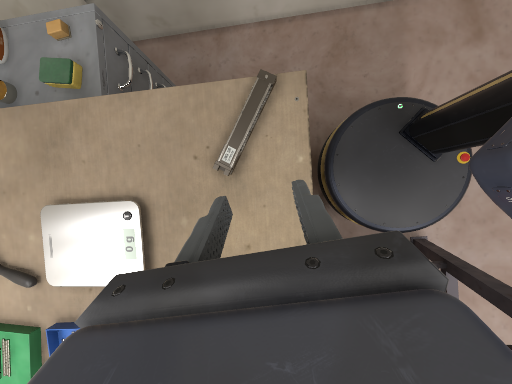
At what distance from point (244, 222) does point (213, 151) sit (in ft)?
0.486

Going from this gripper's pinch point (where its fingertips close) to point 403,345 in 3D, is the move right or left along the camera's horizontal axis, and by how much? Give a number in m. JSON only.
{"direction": "right", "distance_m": 0.024}

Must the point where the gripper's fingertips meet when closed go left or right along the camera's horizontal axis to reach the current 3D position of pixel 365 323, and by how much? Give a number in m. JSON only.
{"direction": "right", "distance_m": 0.020}

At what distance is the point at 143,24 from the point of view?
104.3cm

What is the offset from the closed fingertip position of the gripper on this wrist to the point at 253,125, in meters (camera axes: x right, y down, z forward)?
(-0.008, -0.125, 0.175)

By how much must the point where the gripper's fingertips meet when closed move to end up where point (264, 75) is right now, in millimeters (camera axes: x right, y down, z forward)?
(11, -209, 167)

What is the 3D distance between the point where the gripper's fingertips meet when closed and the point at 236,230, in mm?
213

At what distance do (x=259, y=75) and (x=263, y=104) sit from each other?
1.95 inches

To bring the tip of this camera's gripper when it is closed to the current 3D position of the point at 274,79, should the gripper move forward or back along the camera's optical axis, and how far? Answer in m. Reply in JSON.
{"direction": "forward", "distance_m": 0.165}

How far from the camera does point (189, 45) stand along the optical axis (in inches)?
43.94

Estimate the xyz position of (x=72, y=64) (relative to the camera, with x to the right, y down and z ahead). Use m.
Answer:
(-0.489, -0.340, 0.492)

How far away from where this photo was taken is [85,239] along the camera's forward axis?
369mm

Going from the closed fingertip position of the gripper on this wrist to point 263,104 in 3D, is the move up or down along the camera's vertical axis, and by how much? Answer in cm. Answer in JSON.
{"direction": "up", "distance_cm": 16.1}

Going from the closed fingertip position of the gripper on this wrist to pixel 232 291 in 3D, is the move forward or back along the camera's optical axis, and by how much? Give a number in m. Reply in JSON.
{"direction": "back", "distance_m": 0.100}

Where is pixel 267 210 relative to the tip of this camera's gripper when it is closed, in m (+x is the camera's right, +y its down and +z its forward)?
(0.018, 0.029, 0.190)

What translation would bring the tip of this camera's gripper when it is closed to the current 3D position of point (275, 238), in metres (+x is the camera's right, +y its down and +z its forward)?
(0.033, 0.082, 0.190)

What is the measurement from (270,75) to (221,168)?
184 mm

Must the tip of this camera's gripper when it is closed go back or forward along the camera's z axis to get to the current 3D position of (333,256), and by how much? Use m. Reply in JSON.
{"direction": "back", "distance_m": 0.098}

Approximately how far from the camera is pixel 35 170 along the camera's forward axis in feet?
1.301

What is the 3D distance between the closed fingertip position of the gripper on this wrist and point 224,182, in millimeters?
209
